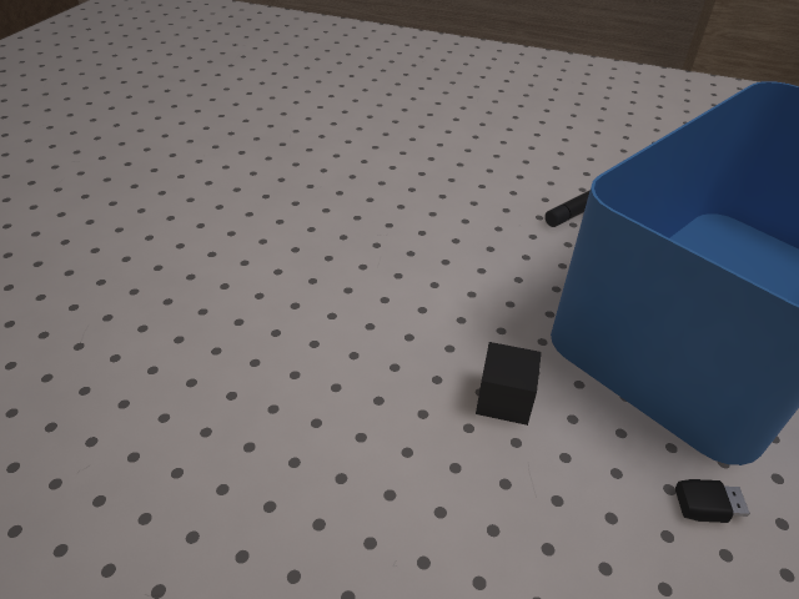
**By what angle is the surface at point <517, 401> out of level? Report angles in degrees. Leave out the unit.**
90

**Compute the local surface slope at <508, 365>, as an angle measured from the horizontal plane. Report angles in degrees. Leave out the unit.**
0

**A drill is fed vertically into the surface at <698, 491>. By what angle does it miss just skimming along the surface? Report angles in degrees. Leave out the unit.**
88

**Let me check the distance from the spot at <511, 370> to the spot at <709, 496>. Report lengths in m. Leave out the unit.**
0.110

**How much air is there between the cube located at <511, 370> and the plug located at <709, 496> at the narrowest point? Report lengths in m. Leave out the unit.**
0.077

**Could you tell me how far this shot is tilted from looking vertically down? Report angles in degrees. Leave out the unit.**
47

